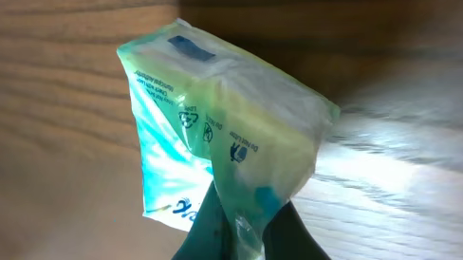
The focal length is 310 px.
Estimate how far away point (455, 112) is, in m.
0.076
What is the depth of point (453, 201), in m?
0.089
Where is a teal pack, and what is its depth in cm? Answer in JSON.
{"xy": [235, 123], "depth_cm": 7.1}
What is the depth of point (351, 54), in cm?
7.9
